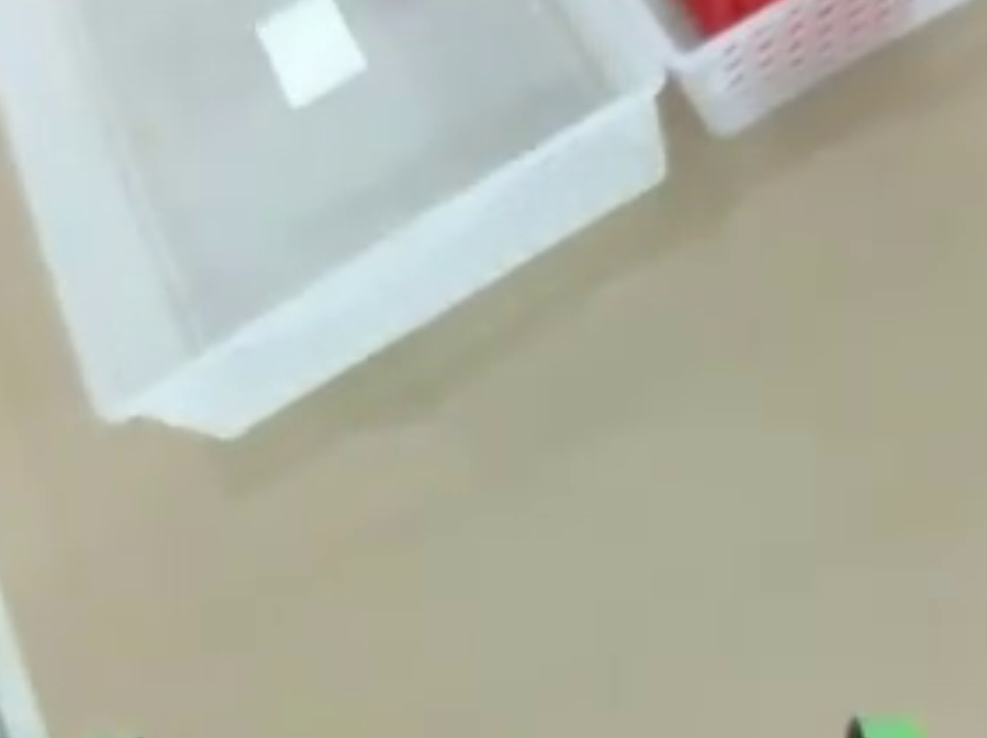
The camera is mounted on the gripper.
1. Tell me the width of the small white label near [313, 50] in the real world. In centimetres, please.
3.5 centimeters
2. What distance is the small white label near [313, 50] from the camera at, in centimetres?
51.1 centimeters
